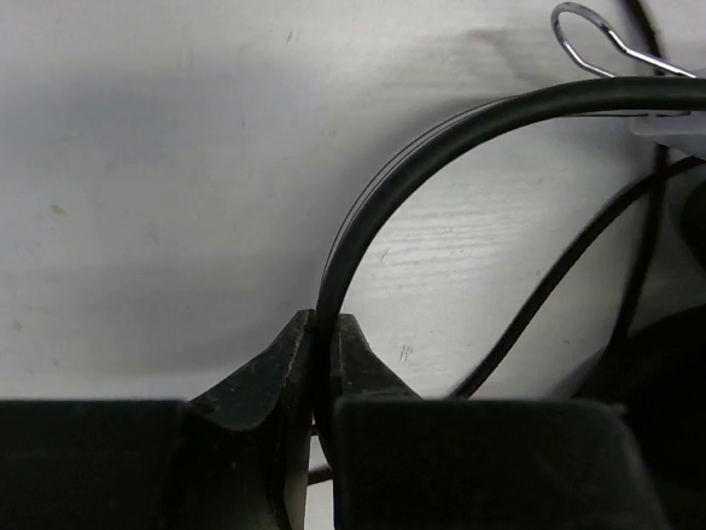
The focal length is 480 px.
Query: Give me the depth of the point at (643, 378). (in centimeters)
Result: That's 17.8 centimeters.
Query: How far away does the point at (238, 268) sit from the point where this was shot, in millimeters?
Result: I'd say 154 millimeters.
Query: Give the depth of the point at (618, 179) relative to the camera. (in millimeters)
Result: The depth is 168 millimeters.
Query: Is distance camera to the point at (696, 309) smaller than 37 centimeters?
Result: yes
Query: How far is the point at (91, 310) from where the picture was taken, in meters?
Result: 0.150 meters, roughly.
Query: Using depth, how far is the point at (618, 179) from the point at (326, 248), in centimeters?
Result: The distance is about 10.6 centimeters.
